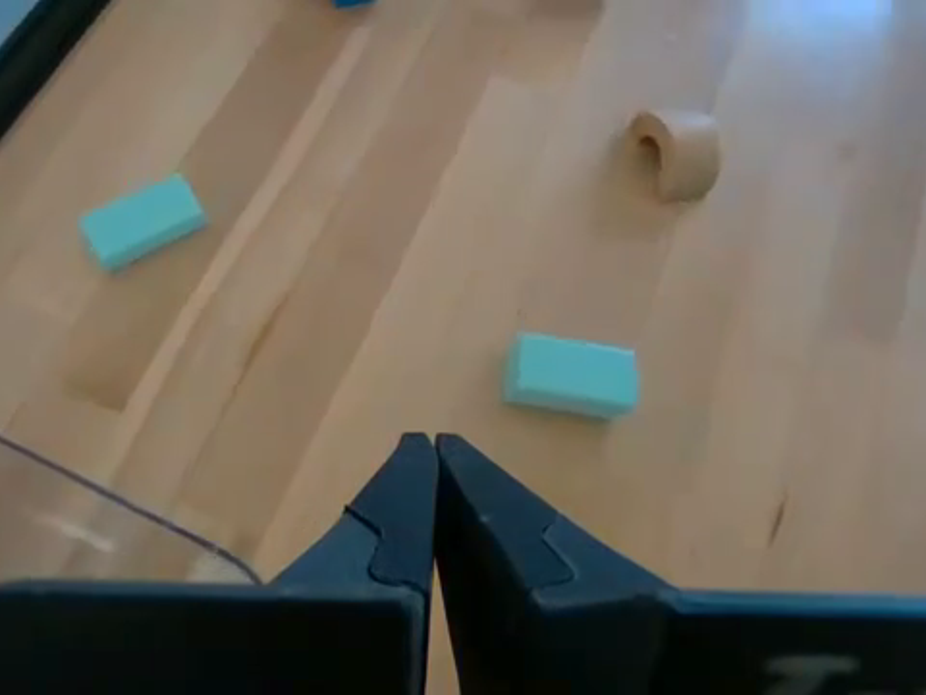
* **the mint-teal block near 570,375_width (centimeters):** 3.7
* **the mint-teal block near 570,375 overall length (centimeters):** 6.5
